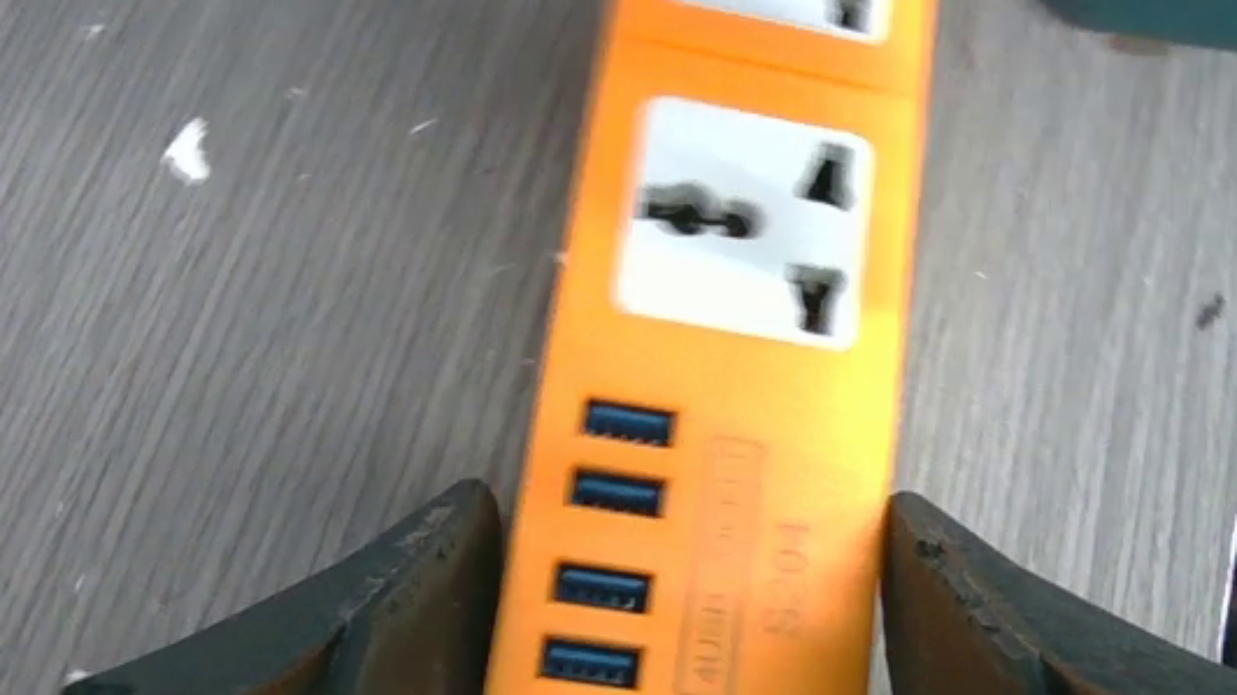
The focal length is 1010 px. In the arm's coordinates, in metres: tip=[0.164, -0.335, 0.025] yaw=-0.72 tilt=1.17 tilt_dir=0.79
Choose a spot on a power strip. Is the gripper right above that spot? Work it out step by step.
Power strip: pixel (684, 614)
Where the gripper would land: (684, 510)
Gap right in the picture ≈ -0.002 m
Gap up in the picture ≈ -0.016 m
Picture right, in the arm's axes = (cos(yaw), sin(yaw)) = (cos(-0.72), sin(-0.72)) = (0.752, -0.659)
Picture up, in the arm's axes = (-sin(yaw), cos(yaw)) = (0.659, 0.752)
Move = gap right * picture right + gap up * picture up = -0.002 * (0.752, -0.659) + (-0.016) * (0.659, 0.752) = (-0.012, -0.011) m
Goal = tip + move = (0.164, -0.335) + (-0.012, -0.011) = (0.152, -0.346) m
Distance to move = sqrt((-0.012)^2 + (-0.011)^2) = 0.016 m
Lined up (within 0.02 m)? 0.016 < 0.02, so yes
